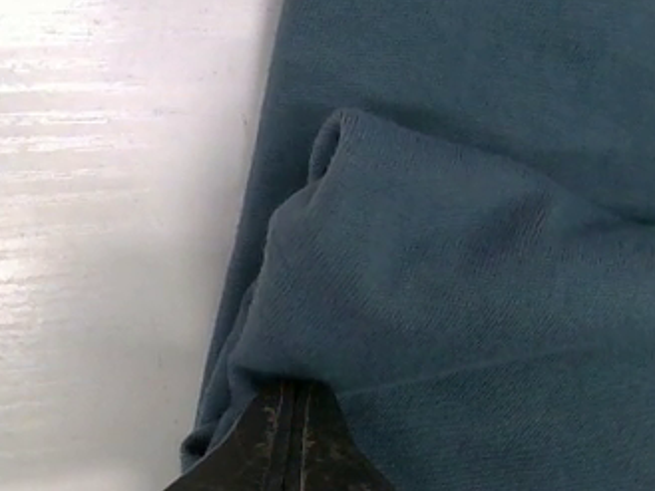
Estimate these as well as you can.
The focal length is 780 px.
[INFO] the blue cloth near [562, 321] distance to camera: 0.138 m.
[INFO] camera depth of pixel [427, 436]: 0.146 m.
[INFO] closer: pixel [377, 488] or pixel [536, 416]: Pixel [377, 488].
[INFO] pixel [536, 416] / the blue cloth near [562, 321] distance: 0.021 m.
